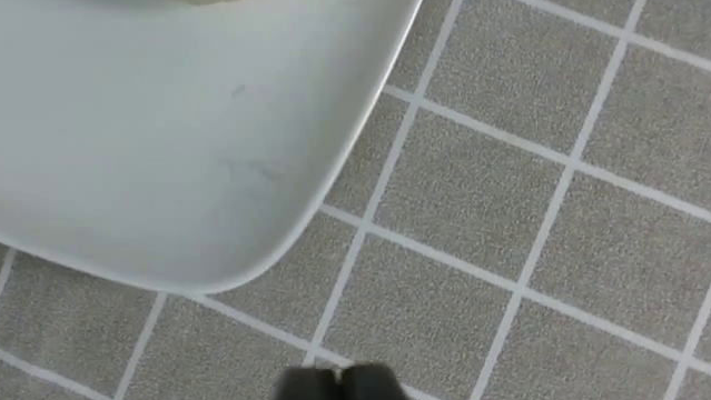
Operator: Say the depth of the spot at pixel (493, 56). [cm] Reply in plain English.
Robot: The camera's distance to the spot at pixel (493, 56) comes out to 30.3 cm.
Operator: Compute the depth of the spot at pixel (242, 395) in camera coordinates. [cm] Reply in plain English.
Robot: Looking through the camera, the spot at pixel (242, 395) is about 30.4 cm away.
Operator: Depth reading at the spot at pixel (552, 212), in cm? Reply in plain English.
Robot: The depth of the spot at pixel (552, 212) is 30.0 cm.
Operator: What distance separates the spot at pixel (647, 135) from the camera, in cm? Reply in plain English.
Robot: The estimated depth of the spot at pixel (647, 135) from the camera is 29.9 cm.
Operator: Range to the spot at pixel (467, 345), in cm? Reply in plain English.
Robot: The spot at pixel (467, 345) appears at a camera distance of 30.0 cm.
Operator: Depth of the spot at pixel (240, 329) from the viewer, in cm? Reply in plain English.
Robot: The camera sees the spot at pixel (240, 329) at a depth of 30.5 cm.
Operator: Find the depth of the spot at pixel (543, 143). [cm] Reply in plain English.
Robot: Measured from the camera, the spot at pixel (543, 143) is 30.1 cm away.
